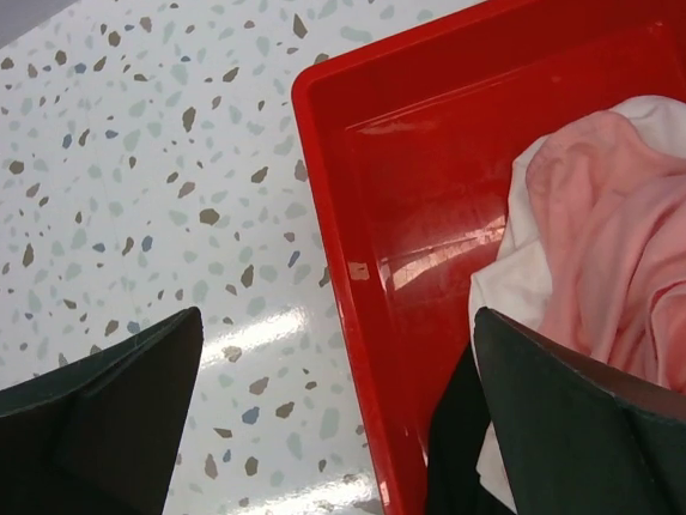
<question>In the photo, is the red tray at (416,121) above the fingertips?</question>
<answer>yes</answer>
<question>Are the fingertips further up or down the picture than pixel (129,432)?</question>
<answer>up</answer>
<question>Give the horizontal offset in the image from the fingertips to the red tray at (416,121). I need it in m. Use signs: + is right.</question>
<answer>+0.063</answer>
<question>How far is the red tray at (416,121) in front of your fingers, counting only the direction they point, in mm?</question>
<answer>259</answer>
